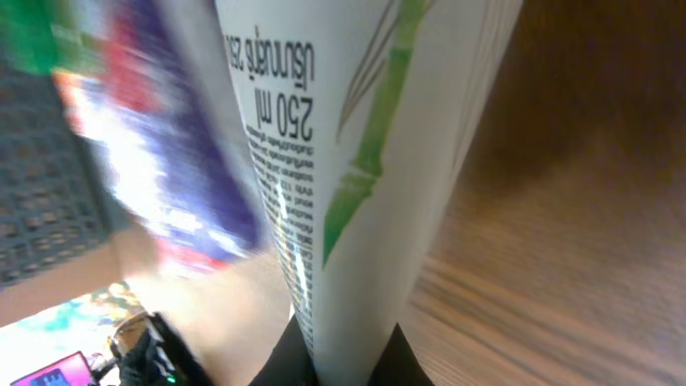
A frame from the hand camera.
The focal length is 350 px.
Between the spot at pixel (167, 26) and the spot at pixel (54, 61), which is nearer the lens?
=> the spot at pixel (167, 26)
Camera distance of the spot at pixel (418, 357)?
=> 15.2 cm
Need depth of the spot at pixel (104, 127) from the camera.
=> 16.8 cm
